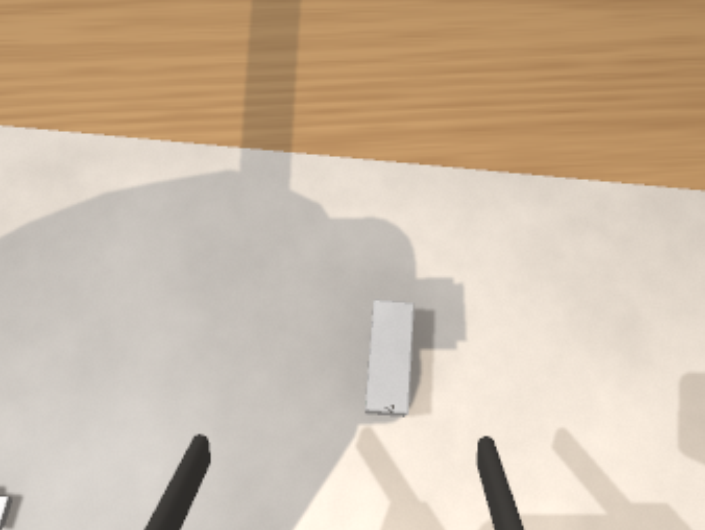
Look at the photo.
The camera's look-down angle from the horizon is 70°.
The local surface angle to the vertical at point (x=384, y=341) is 90°.
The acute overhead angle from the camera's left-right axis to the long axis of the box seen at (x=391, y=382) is 85°.
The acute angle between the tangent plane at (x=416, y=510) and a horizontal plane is 0°.
